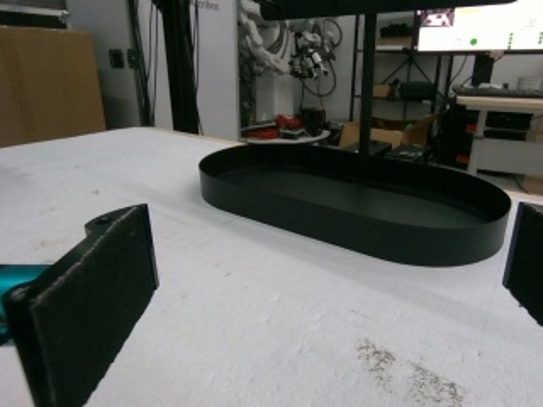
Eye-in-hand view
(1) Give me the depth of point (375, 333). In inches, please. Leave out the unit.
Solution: 7.5
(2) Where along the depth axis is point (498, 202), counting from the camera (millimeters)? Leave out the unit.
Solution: 302
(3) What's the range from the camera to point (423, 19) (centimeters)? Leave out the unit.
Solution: 153.8
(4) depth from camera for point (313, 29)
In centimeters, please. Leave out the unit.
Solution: 316.1
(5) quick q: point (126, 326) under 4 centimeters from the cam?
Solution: Nope
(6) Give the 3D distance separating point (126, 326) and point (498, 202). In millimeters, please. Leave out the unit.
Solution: 317
